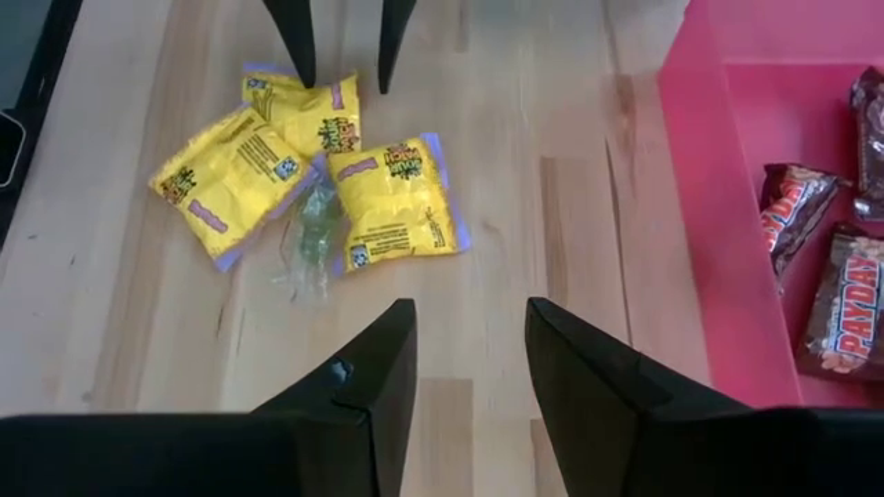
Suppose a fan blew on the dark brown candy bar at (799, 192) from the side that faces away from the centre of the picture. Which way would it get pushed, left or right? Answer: left
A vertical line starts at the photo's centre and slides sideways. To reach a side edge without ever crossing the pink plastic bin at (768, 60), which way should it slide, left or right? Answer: left
